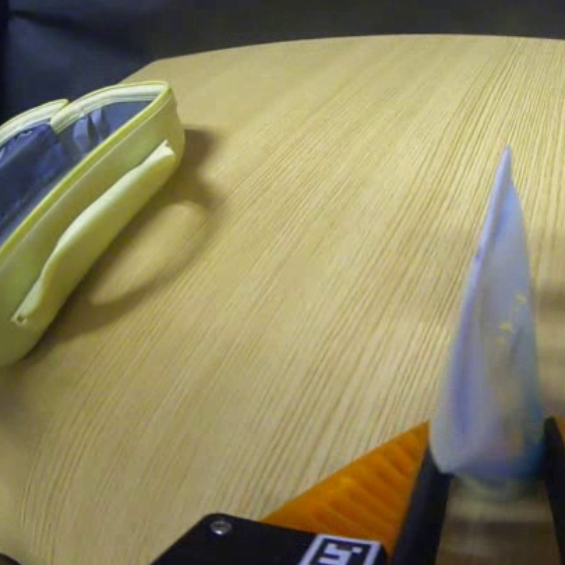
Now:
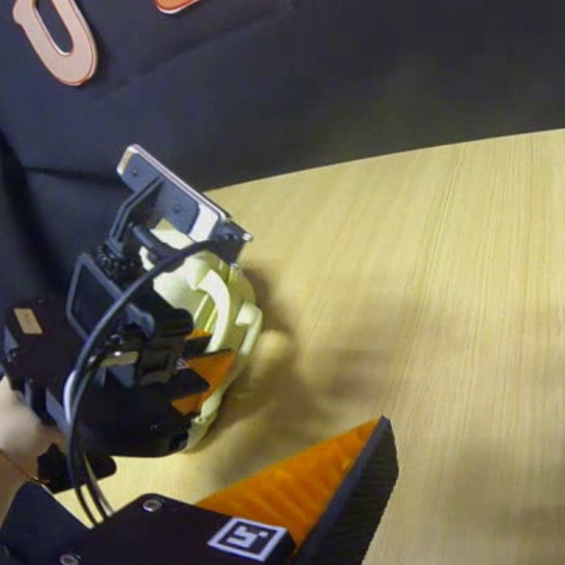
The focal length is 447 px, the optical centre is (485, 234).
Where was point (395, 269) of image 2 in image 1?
[410, 151]
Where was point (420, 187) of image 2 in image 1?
[465, 68]
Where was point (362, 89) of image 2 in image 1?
out of view
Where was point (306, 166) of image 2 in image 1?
[316, 35]
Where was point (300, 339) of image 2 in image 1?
[230, 228]
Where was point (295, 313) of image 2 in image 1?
[237, 190]
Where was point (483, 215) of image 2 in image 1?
[554, 110]
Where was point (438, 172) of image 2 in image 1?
[493, 58]
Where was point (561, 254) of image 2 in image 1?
out of view
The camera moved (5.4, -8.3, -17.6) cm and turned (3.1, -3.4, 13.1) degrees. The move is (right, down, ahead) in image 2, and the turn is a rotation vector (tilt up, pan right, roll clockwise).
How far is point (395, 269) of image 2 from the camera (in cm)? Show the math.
In image 1: (410, 151)
Lens distortion: too large to triangulate
Depth ≈ 49.3 cm
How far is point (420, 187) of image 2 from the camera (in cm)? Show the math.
In image 1: (465, 68)
Lens distortion: too large to triangulate
Depth ≈ 59.8 cm
